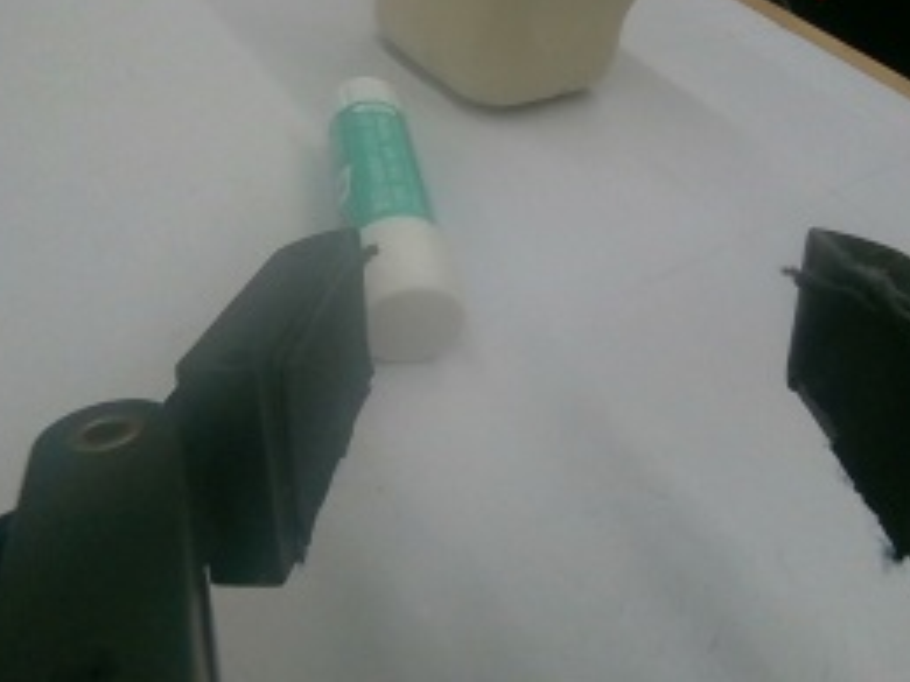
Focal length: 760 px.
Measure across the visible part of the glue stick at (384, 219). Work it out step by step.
Real span ≈ 1.9 cm
Endpoints: (352, 226), (427, 211)
Span in the image = √((427 - 352)² + (226 - 211)²) = 76 px
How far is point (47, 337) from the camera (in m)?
0.164
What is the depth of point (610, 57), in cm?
30.6
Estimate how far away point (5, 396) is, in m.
0.150
